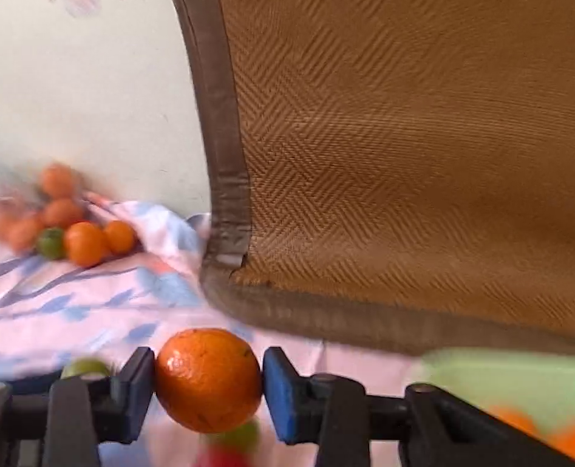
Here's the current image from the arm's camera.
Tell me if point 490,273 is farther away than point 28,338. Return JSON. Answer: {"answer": true}
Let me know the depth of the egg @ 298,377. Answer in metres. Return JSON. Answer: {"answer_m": null}
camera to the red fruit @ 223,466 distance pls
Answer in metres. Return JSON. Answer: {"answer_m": 0.185}
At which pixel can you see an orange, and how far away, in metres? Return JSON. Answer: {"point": [208, 379], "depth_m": 0.122}
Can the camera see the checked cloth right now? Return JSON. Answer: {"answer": false}
